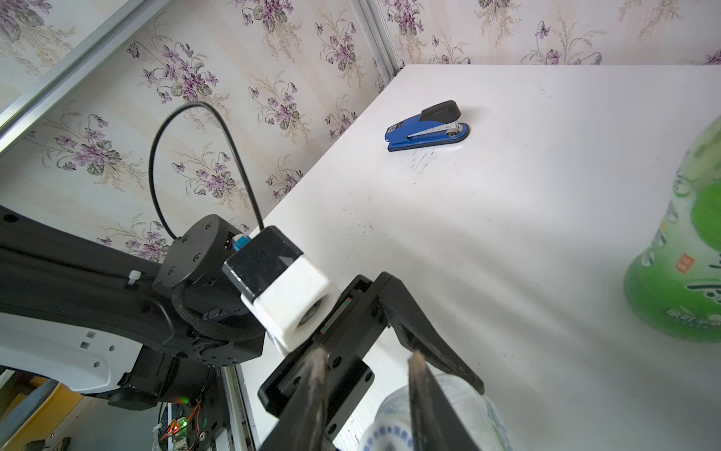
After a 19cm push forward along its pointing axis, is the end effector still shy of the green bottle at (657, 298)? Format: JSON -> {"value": false}
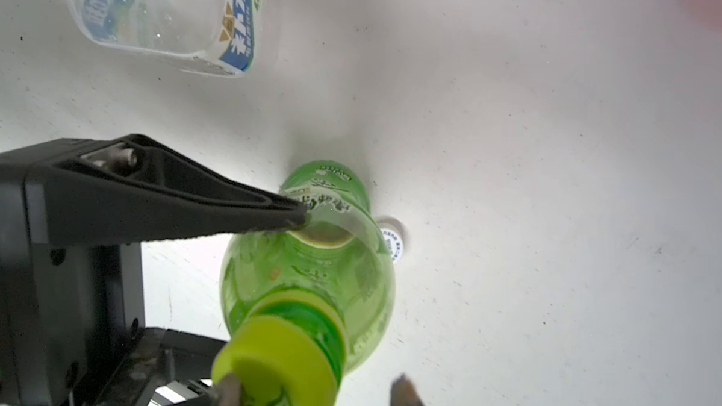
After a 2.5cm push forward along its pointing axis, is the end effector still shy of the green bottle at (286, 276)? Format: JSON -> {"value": true}
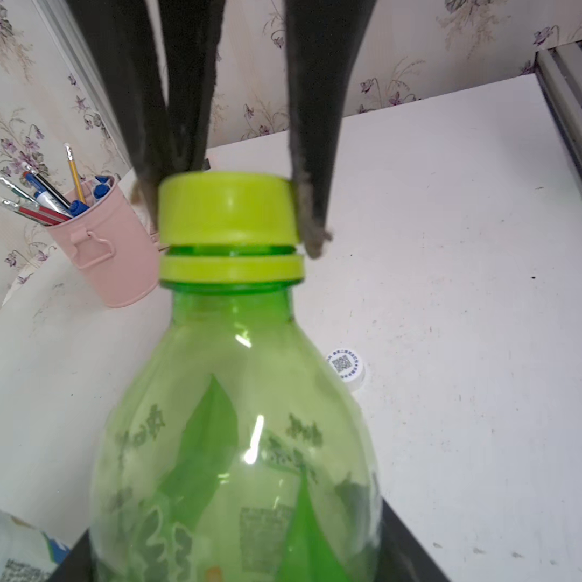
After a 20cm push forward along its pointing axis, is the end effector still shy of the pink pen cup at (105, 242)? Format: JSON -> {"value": true}
